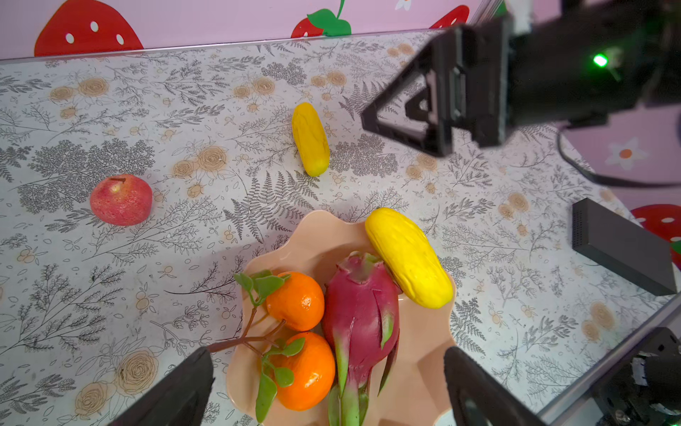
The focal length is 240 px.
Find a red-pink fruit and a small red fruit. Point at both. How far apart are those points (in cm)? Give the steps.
Red-pink fruit: at (360, 323), depth ≈ 22.1 cm
Small red fruit: at (121, 196), depth ≈ 27.1 cm
Gap in the image plane ≈ 28.9 cm
Depth gap = 27.1 - 22.1 = 5.0 cm
Total distance = √(gap in the image plane² + depth gap²) = √(28.9² + 5.0²) = 29.3 cm
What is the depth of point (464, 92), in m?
0.155
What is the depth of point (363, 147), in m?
0.420
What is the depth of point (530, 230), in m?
0.408
